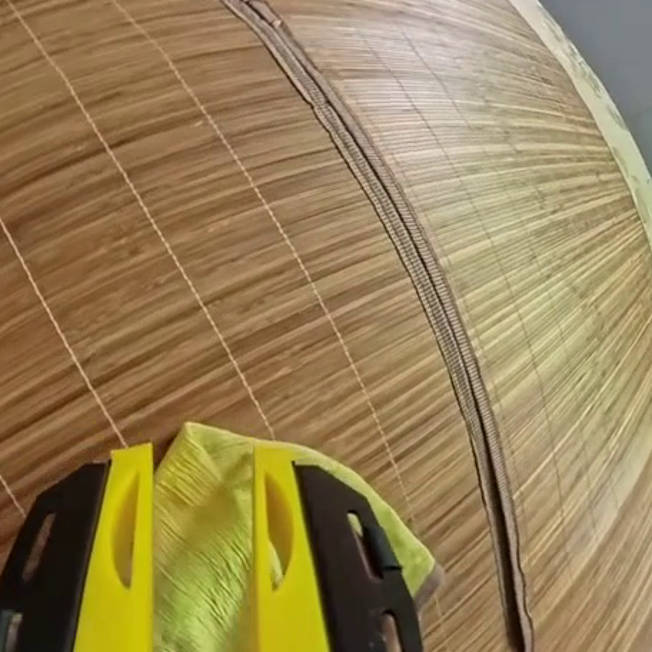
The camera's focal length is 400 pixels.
[request] So how far away from us is pixel (275, 341) in this picture? [centimeters] No need to be exact. Write numbers in words.
[reply] Twenty-three centimetres.
[request] For this photo, is pixel (37, 225) or pixel (443, 333) closer to the camera?
[reply] Pixel (37, 225).
[request] Is pixel (152, 200) more than 50 centimetres from where the picture was taken?
[reply] No.
[request] What distance is pixel (359, 205) from the camera at? [centimeters] No need to be exact. Write numbers in words.
[reply] Twenty-eight centimetres.
[request] Where along the depth axis is pixel (137, 302), counting from the camera? [centimeters] No need to be exact. Write numbers in words.
[reply] Nineteen centimetres.
[request] At what distance from the camera does pixel (29, 393) appear? [centimeters] No need to be exact. Write numbers in words.
[reply] Sixteen centimetres.
[request] I'm wondering how far pixel (29, 393) is from pixel (359, 205). [centimeters] No need to be exact. Write numbers in words.
[reply] Twenty-three centimetres.
